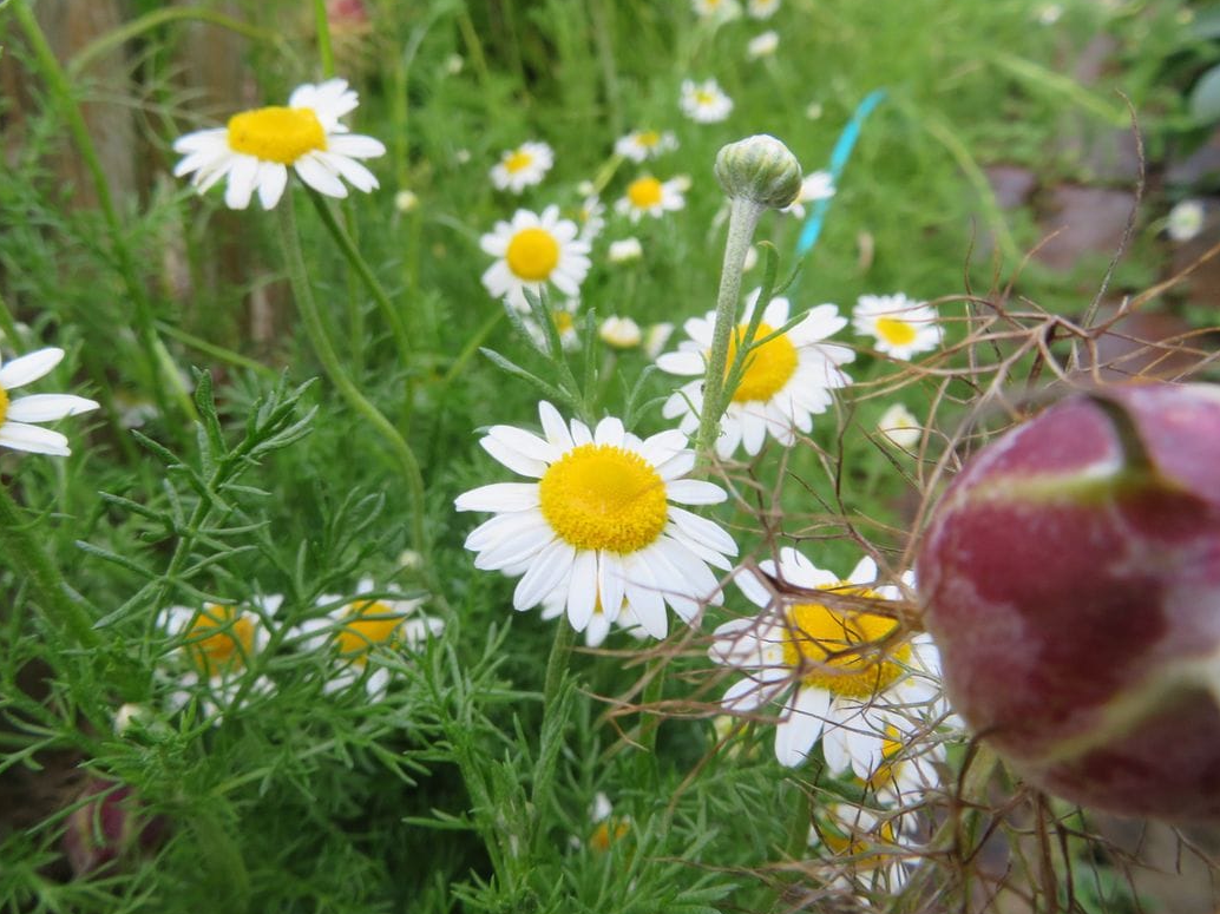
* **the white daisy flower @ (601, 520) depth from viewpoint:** 12.2 cm.
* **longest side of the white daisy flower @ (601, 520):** 2.8 cm.
